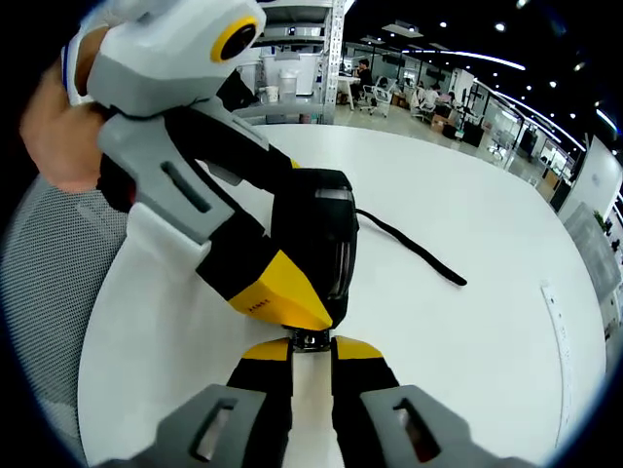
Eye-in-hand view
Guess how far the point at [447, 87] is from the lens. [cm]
Its depth is about 343.0 cm.
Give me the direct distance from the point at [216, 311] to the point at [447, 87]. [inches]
I'd say 249.8 in.
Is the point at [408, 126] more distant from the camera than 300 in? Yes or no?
No
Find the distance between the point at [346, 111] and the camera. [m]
I'd estimate 3.594 m.
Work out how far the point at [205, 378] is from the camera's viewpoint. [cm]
It's 10.3 cm away.
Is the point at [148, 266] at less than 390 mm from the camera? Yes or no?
Yes
